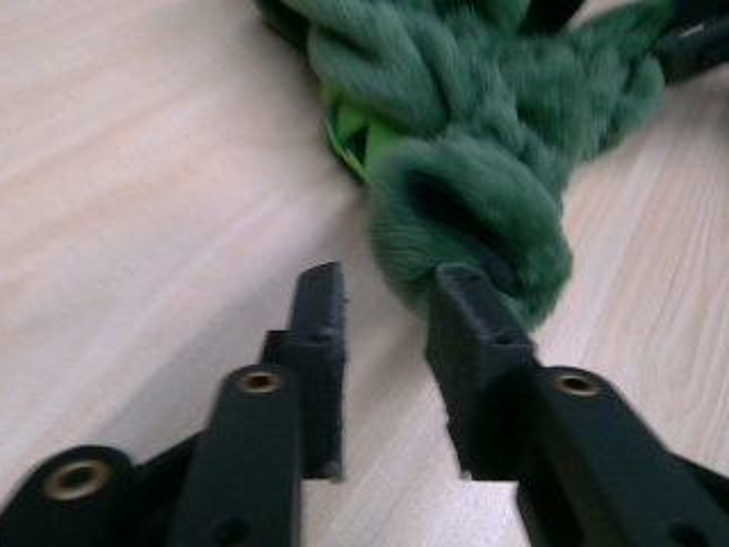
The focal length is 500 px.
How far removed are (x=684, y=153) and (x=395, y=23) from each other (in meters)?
0.183

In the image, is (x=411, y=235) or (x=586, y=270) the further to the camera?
(x=586, y=270)

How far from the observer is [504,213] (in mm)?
108

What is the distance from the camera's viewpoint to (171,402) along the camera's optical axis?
13.2cm

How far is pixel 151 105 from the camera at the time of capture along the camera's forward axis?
181 mm

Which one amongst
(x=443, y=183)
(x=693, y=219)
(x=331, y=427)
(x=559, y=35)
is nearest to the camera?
(x=331, y=427)

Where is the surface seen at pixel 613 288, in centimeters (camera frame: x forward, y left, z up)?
(20.0, -9.9, -0.6)

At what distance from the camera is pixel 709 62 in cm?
23.5

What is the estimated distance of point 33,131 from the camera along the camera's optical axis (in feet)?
0.530

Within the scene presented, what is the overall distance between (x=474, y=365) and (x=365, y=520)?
77 mm

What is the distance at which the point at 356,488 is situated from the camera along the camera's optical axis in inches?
5.31

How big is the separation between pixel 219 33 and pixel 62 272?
129mm

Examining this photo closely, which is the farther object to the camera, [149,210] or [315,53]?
[315,53]

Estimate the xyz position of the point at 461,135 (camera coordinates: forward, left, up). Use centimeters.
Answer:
(16.7, -3.2, 4.6)

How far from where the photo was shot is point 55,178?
0.155 metres

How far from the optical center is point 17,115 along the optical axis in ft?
0.534

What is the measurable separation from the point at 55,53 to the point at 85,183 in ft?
0.212
